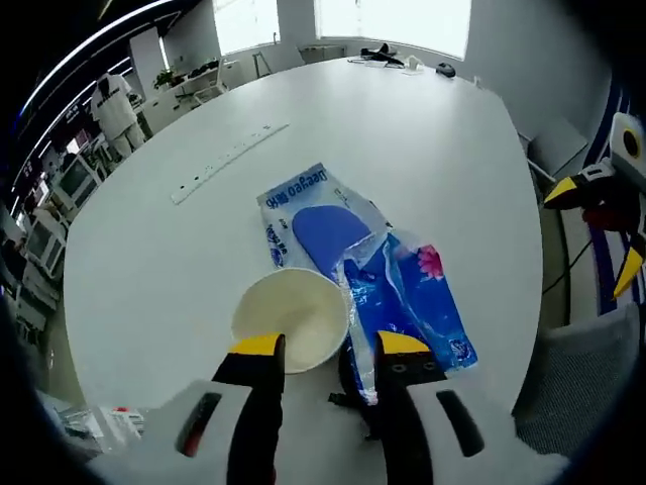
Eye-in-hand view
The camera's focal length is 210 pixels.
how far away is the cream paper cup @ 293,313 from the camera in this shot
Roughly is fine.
12 cm.
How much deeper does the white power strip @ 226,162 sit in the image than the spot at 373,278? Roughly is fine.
17 cm.
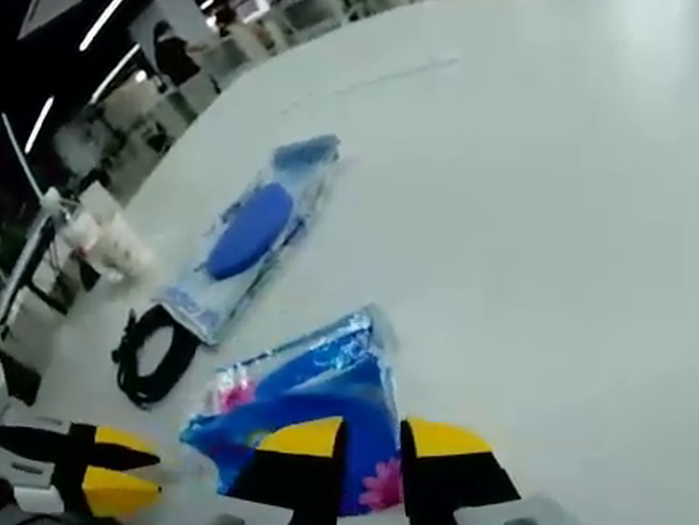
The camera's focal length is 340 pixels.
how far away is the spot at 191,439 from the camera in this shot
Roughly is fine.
15 cm.
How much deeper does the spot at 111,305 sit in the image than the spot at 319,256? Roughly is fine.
14 cm.
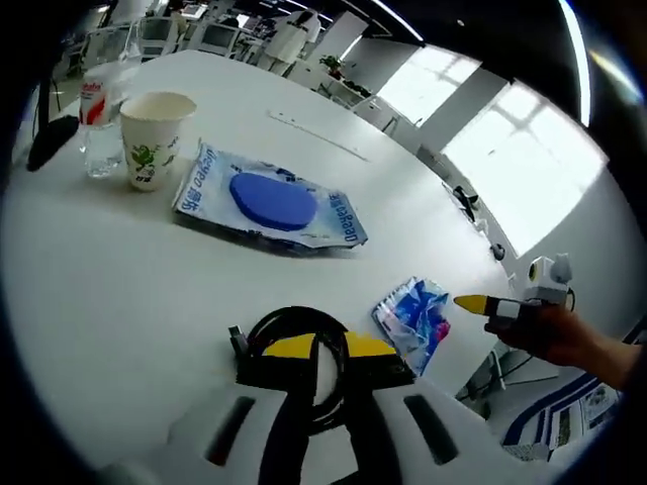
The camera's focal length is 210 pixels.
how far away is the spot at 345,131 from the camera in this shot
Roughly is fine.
61 cm.
